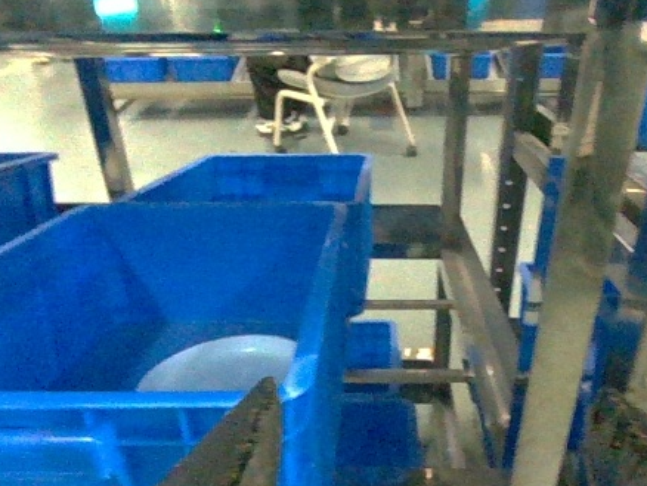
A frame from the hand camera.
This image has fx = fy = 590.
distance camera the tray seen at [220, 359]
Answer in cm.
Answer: The tray seen at [220, 359] sits about 68.0 centimetres away.
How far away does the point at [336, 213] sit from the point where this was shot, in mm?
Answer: Its depth is about 693 millimetres.
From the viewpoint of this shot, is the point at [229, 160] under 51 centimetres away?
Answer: no
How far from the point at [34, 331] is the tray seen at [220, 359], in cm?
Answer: That's roughly 19.0 centimetres.
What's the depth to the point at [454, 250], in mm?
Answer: Looks like 1117 millimetres.
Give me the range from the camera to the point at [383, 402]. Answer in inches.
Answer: Close to 41.8 inches.
